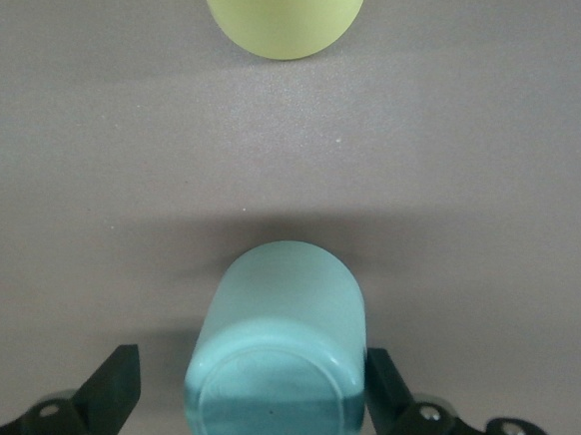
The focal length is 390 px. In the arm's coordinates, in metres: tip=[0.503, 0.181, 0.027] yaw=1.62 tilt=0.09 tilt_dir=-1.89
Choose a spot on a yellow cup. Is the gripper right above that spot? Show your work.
Yellow cup: at (278, 16)
Where the gripper would land: (256, 357)
Error right in the image ≈ 0.012 m
Error up in the image ≈ 0.136 m
Image right, in the arm's axes = (cos(yaw), sin(yaw)) = (cos(1.62), sin(1.62)) = (-0.049, 0.999)
Image up, in the arm's axes = (-sin(yaw), cos(yaw)) = (-0.999, -0.049)
Move = error right · image right + error up · image up = 0.012 · (-0.049, 0.999) + 0.136 · (-0.999, -0.049) = (-0.136, 0.005) m
Goal = tip + move = (0.503, 0.181) + (-0.136, 0.005) = (0.367, 0.186) m
Length of the move = √((-0.136)² + 0.005²) = 0.136 m
Lined up (within 0.02 m)? 0.136 ≥ 0.02, so no
